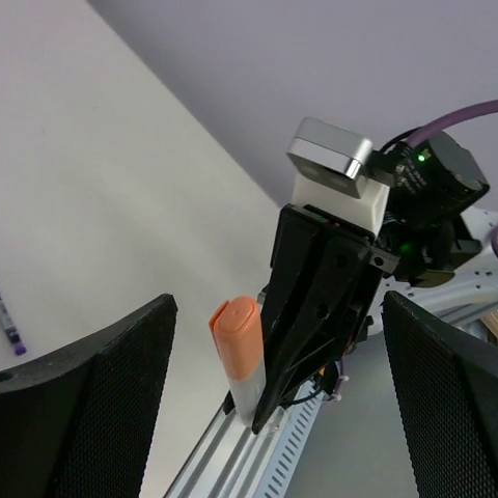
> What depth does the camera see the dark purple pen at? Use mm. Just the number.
397
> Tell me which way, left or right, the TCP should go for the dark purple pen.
left
